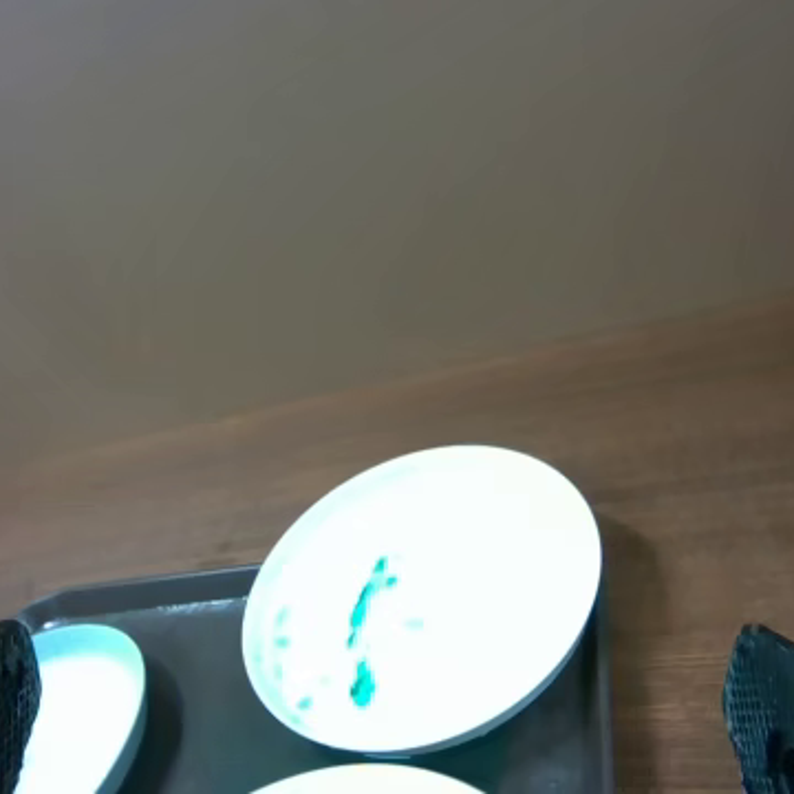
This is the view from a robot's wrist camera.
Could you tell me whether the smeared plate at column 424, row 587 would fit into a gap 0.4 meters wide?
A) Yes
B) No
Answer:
A) Yes
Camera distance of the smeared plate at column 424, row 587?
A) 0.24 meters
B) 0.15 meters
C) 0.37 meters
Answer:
C) 0.37 meters
